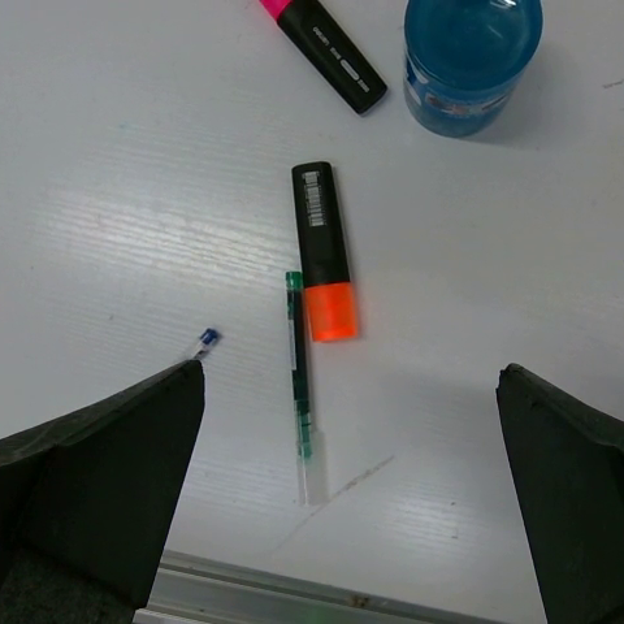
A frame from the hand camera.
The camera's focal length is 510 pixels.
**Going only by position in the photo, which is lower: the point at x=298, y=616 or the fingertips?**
the point at x=298, y=616

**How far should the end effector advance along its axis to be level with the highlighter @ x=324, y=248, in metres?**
0.135 metres

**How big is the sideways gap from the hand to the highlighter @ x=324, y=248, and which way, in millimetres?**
21 millimetres to the left

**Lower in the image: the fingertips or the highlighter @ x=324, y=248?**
the fingertips

